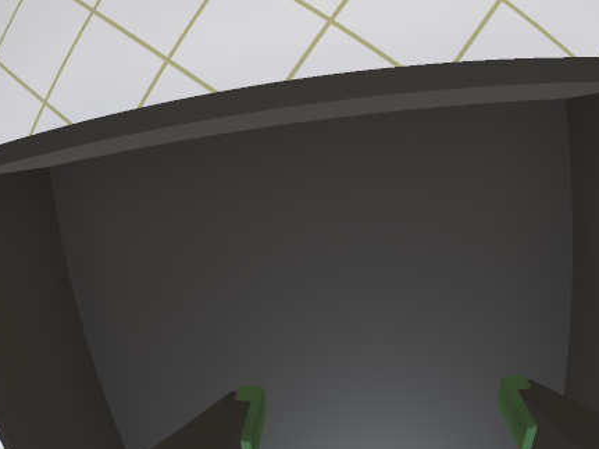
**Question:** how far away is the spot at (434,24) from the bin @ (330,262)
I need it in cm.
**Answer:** 11.6 centimeters.

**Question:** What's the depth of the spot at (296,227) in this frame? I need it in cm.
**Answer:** 19.9 centimeters.

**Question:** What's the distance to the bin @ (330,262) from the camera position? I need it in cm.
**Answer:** 19.9 centimeters.

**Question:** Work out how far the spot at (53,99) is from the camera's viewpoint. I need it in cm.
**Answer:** 20.9 centimeters.

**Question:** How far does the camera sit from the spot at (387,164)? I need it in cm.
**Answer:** 18.7 centimeters.

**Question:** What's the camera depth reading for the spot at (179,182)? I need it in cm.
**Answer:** 20.3 centimeters.

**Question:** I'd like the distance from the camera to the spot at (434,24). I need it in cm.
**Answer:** 17.5 centimeters.

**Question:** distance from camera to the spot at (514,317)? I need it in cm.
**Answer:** 19.1 centimeters.

